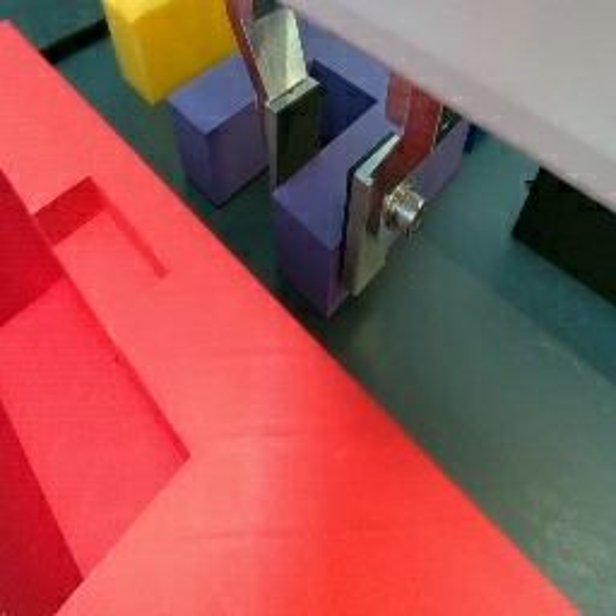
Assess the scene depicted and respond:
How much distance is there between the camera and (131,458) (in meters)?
0.116

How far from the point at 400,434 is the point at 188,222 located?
0.214 ft

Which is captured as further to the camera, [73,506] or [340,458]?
[73,506]

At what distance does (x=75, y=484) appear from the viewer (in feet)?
0.371

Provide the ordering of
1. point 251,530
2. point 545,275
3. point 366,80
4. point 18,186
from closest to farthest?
point 251,530, point 18,186, point 545,275, point 366,80

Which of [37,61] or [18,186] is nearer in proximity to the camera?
[18,186]

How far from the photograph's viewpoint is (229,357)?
0.261ft

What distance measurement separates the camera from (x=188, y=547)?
0.207 ft

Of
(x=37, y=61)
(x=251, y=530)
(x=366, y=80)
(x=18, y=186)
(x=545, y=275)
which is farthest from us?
(x=366, y=80)

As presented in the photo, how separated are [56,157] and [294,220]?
0.253 feet

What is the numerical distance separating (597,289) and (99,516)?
0.191 m

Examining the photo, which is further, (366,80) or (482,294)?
(366,80)

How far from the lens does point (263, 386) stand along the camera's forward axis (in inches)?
3.01

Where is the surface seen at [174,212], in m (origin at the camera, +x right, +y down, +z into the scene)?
(-0.034, -0.019, 0.100)

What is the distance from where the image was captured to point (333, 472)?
0.068 metres

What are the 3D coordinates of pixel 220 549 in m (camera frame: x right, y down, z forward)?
(-0.013, 0.030, 0.063)

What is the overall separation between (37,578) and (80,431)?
46 mm

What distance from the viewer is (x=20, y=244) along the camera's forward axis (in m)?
0.131

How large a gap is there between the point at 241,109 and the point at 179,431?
0.434 ft

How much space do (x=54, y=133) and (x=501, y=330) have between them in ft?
0.542

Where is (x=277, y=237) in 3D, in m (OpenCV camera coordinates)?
(-0.009, -0.023, 0.156)

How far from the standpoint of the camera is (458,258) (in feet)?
0.534

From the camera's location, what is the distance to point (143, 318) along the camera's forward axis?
0.085 m
